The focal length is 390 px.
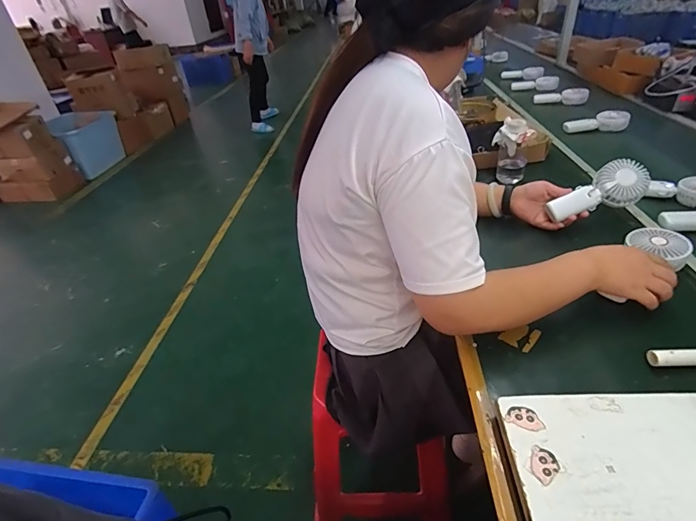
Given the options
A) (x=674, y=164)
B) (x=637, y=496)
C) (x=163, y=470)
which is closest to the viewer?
(x=637, y=496)

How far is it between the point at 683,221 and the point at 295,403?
1223 mm

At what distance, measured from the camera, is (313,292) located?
0.72m

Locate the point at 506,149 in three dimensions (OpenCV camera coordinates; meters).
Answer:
(0.413, -0.290, 1.017)

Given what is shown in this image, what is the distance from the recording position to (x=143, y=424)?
4.714 feet

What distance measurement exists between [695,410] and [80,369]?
2037 millimetres

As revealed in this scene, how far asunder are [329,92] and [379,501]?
946 mm

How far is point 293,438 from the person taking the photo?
1.31 m

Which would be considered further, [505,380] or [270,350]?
[270,350]

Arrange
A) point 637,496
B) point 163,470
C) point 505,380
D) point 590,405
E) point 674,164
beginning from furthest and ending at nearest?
point 674,164, point 163,470, point 505,380, point 590,405, point 637,496

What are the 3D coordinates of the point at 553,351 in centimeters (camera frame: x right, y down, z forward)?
(29.6, 13.2, 56.1)

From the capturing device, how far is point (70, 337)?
6.181 ft

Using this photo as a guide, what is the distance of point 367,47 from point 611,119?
3.705 ft

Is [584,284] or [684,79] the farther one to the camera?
[684,79]

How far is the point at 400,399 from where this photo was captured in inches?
27.86

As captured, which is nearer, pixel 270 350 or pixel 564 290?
pixel 564 290

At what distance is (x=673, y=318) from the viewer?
593 millimetres

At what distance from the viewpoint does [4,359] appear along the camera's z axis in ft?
6.05

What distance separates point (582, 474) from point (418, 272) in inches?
10.82

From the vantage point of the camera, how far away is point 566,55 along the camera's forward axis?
224.3 cm

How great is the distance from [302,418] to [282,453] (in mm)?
129

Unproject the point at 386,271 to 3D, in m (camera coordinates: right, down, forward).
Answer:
(0.062, 0.018, 0.629)

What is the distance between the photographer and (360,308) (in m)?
0.66
